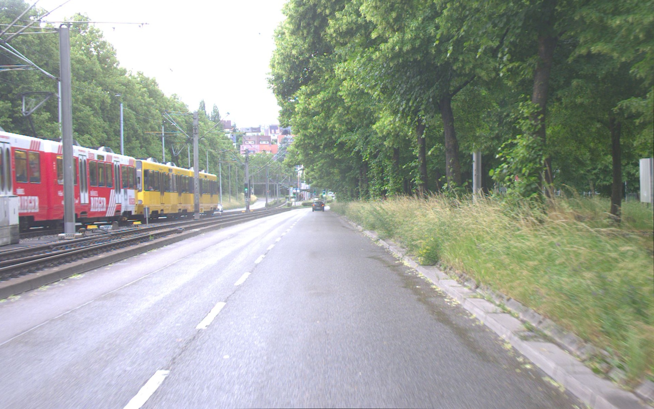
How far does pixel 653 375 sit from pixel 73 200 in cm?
3946

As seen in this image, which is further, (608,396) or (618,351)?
(618,351)

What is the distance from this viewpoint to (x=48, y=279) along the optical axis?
1844 cm

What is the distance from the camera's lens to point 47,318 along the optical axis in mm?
13695

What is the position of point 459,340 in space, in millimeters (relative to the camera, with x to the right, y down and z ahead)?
(1352, 1396, 11689)

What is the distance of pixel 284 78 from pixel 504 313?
87.6 ft

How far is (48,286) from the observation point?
18.1 metres

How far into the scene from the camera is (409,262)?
24400 mm

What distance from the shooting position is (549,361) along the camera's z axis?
990 cm

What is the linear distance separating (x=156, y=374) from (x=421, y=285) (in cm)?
943

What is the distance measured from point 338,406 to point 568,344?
3145 millimetres

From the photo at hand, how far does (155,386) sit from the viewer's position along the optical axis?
8917 millimetres

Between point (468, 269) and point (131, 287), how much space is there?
535cm

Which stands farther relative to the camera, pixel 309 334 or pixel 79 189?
pixel 79 189

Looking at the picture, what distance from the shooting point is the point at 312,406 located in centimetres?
821

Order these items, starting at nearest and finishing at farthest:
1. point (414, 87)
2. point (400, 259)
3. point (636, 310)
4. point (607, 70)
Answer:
point (636, 310) < point (400, 259) < point (607, 70) < point (414, 87)

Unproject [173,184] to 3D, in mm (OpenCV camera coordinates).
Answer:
(-9073, -943, 69778)

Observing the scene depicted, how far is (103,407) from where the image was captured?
8.15 metres

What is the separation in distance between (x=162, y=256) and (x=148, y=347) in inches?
612

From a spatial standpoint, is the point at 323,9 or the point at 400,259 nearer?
the point at 400,259

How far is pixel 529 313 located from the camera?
1277 cm

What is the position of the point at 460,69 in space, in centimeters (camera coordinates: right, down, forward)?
(328, -316, 2827)

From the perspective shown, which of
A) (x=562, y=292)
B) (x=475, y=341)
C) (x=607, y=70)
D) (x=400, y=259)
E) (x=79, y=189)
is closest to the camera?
(x=562, y=292)
